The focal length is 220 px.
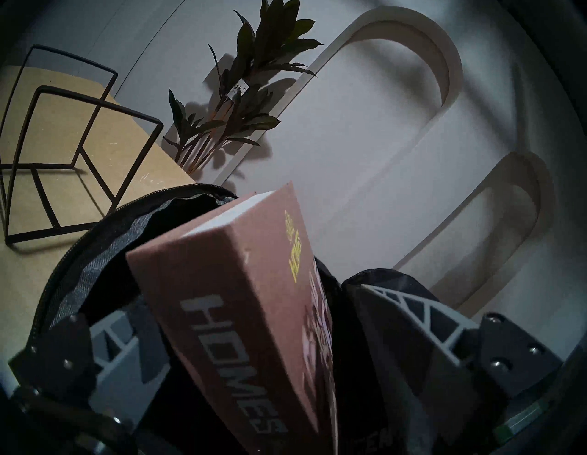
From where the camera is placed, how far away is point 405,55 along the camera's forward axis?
131.9 cm

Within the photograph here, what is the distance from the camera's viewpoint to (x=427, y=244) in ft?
5.22

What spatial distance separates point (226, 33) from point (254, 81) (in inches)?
22.59

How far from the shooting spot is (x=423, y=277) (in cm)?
164.9

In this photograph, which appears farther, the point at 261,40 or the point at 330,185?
the point at 330,185

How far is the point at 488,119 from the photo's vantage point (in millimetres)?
1170

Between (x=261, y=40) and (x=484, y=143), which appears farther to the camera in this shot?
(x=484, y=143)

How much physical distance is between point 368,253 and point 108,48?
8.498 feet

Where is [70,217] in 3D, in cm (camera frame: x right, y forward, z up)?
(-23.6, 20.1, 0.9)

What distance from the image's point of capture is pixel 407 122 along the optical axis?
4.677 feet

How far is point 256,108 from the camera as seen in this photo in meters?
1.31

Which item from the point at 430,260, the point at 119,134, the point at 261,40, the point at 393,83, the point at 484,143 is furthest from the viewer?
the point at 430,260

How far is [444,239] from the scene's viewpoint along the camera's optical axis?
5.131 feet

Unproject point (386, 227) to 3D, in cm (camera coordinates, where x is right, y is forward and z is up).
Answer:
(63.9, 142.6, -1.0)

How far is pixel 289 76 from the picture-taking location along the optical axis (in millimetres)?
1287

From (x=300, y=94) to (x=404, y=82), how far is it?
720 mm

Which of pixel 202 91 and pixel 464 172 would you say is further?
pixel 202 91

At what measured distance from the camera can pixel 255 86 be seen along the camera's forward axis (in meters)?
1.28

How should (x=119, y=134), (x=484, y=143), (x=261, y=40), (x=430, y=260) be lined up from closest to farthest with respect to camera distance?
1. (x=119, y=134)
2. (x=261, y=40)
3. (x=484, y=143)
4. (x=430, y=260)

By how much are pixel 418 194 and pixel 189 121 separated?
1.50 metres

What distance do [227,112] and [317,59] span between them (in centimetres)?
64.3

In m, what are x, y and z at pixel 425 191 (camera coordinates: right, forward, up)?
(0.864, 1.338, 0.220)

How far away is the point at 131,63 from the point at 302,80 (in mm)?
1468
